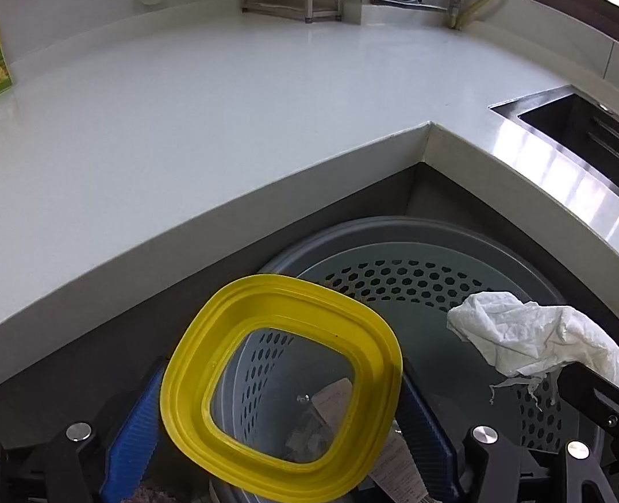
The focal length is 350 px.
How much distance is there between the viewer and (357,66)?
333 millimetres

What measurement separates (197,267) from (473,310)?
0.469 feet

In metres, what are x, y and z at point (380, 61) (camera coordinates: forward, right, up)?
(0.358, 0.084, 0.219)

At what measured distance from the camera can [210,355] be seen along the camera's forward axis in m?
0.114

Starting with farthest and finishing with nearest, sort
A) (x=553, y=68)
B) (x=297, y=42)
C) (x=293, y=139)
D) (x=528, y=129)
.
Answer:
1. (x=553, y=68)
2. (x=297, y=42)
3. (x=528, y=129)
4. (x=293, y=139)

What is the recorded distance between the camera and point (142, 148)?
0.204 metres

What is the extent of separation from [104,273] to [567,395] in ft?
0.726

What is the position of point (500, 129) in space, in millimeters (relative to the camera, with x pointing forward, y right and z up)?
(256, 163, 105)

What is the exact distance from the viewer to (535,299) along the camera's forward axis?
0.235m

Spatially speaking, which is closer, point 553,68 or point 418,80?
point 418,80

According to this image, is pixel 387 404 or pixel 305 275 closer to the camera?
pixel 387 404

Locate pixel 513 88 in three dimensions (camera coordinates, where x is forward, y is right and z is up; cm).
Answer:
(36.1, 26.3, 21.0)

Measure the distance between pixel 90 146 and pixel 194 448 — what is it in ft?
0.717

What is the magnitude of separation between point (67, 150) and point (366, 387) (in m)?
0.251

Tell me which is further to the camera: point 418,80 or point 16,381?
point 418,80

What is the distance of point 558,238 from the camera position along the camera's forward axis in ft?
0.657

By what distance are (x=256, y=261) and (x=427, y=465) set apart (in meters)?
0.168

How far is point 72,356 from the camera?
153 mm

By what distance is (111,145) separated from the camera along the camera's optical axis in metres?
0.209

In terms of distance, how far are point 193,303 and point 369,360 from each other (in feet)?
0.410

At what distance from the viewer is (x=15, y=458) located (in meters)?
0.054

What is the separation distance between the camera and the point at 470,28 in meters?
0.637

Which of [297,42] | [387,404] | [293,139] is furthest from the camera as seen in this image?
[297,42]
